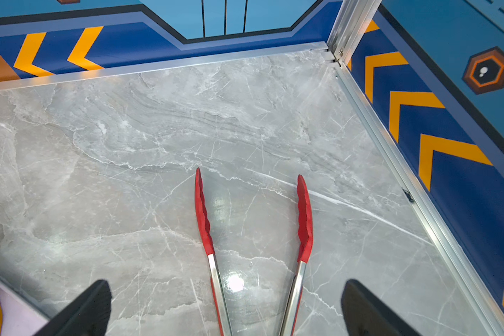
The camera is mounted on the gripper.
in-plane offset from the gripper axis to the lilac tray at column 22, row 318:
19.7 cm left, 14.4 cm down.
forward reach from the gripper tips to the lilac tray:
7.5 cm.
